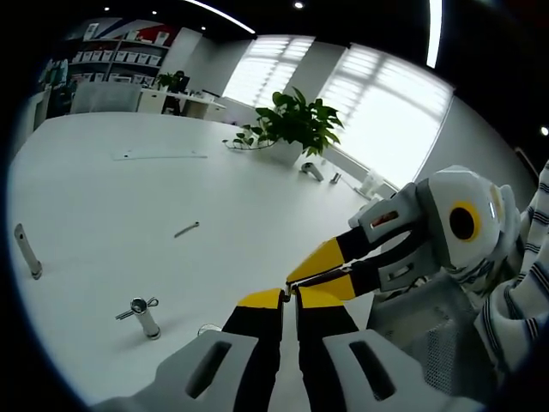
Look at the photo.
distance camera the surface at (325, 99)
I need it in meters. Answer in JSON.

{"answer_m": 2.277}

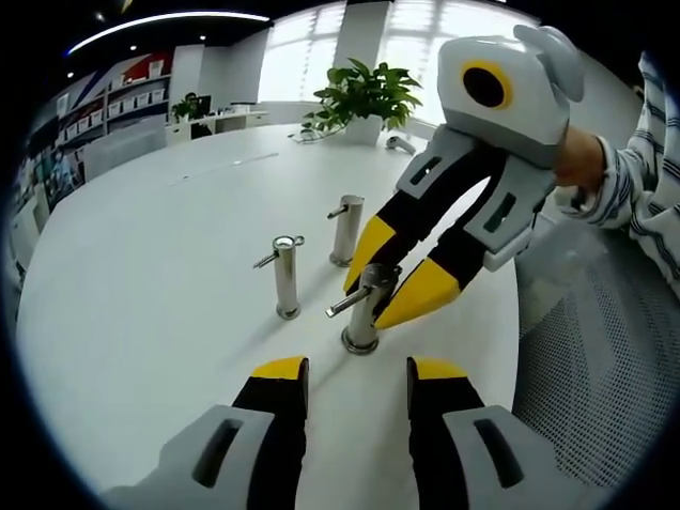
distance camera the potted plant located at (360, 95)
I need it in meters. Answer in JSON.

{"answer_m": 0.663}

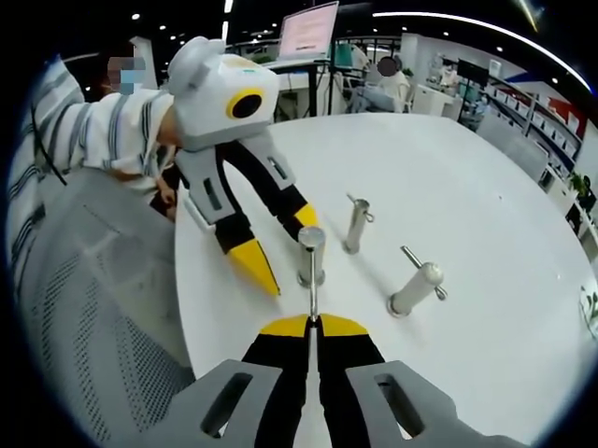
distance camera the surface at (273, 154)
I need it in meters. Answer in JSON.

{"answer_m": 0.167}

